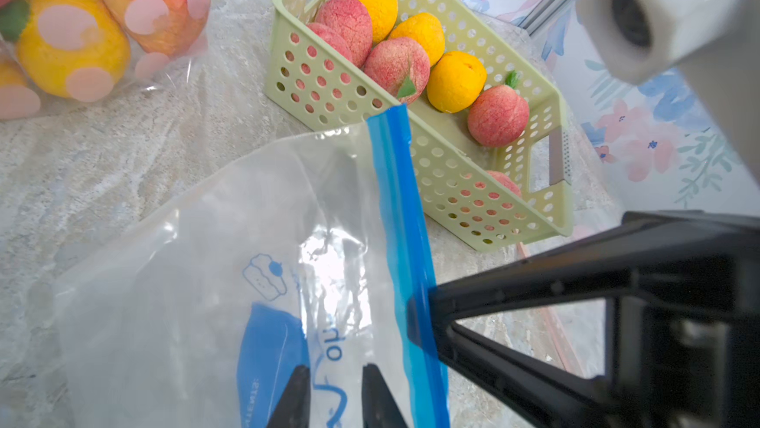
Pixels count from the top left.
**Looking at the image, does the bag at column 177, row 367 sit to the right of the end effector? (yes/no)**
no

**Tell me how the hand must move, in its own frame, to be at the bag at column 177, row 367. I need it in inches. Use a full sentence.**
In the end effector's frame, the offset from the fingertips to the bag at column 177, row 367 is 3.6 inches left, 2.4 inches down and 1.9 inches forward.

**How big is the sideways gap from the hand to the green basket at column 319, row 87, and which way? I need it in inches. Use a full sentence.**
The side-to-side move that centers the gripper on the green basket is 0.6 inches left.

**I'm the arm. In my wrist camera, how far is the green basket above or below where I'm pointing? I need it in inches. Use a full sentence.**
The TCP, moving up or down in the tool frame to center on the green basket, needs to go 2.6 inches up.

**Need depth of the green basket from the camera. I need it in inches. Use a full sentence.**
The distance between the lens and the green basket is 9.1 inches.

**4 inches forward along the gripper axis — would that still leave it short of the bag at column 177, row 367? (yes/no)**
no

